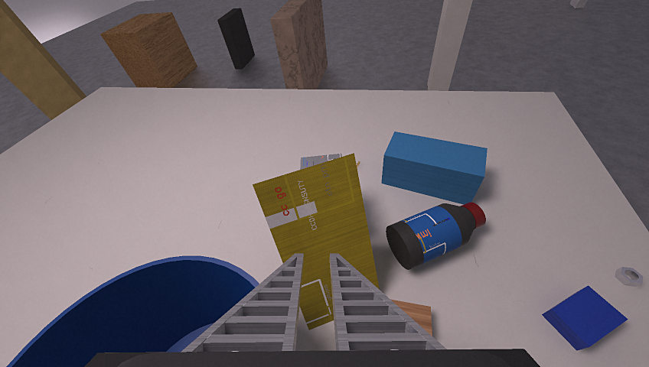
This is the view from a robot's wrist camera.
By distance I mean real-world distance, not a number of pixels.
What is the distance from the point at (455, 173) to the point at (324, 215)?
191 millimeters.
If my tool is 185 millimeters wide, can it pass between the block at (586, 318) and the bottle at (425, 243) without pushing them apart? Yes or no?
No.
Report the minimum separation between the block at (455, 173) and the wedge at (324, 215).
112 millimeters.
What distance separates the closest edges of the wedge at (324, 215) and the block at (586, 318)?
153 millimeters.
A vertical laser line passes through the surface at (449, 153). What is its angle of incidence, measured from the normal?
0 degrees.
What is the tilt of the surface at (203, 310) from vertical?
11 degrees.
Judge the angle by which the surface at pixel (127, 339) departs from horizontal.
80 degrees.
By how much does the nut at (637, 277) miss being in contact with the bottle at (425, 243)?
129 millimeters.
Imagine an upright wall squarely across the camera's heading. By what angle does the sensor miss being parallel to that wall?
48 degrees.
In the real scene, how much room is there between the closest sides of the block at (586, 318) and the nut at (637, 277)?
45 millimeters.
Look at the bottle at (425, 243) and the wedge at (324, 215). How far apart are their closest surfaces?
36 millimeters.
